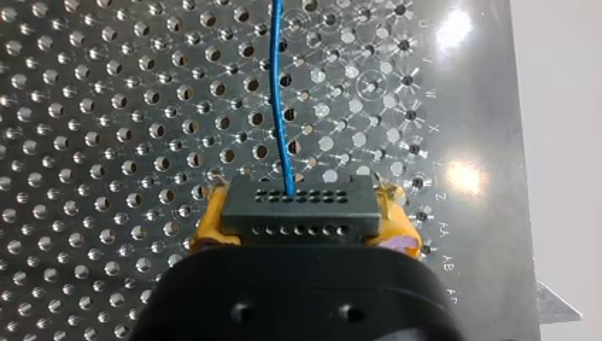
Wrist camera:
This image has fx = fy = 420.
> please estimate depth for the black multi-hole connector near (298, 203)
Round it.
~12 cm
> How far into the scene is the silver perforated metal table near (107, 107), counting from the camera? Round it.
~26 cm
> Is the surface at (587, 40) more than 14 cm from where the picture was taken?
Yes
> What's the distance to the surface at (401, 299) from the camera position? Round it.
~7 cm
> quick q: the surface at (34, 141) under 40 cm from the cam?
Yes
